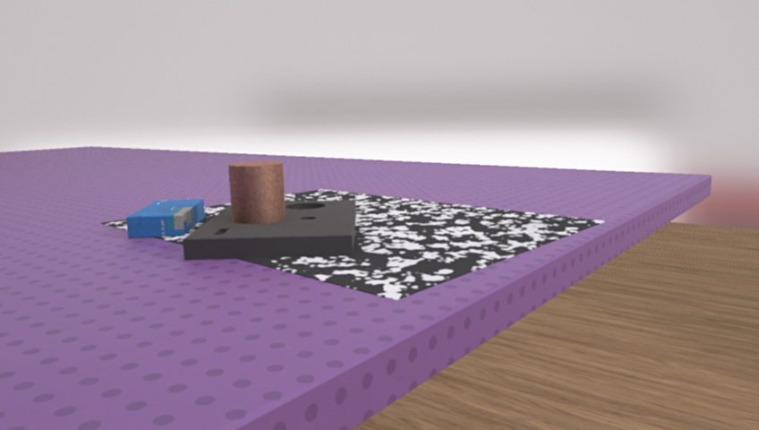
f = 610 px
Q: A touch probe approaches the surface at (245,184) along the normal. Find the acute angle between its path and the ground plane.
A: 0 degrees
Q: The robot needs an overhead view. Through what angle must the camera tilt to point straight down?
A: 80 degrees
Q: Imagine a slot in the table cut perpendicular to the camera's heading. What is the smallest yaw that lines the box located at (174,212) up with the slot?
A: 85 degrees
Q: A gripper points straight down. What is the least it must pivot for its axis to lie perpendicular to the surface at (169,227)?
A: 90 degrees
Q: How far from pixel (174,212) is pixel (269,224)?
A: 94 mm
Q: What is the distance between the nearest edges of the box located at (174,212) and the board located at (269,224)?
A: 23 mm
